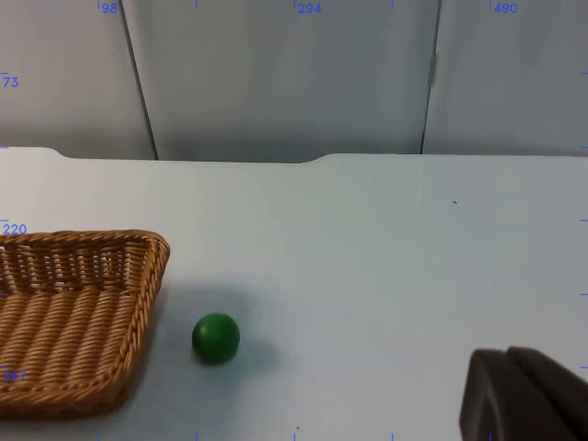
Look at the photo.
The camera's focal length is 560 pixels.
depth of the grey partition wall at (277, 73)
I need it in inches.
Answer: 30.5 inches
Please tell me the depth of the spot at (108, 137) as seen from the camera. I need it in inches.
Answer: 34.3 inches
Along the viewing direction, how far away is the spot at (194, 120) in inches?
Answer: 32.9 inches
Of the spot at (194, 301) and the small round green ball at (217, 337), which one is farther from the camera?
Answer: the spot at (194, 301)
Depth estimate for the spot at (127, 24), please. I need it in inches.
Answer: 29.6 inches
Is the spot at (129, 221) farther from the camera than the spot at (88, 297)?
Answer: yes
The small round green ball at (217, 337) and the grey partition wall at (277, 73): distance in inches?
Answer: 16.6 inches
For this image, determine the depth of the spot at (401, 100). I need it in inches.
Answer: 30.7 inches
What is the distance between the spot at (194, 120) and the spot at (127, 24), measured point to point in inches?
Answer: 6.1 inches
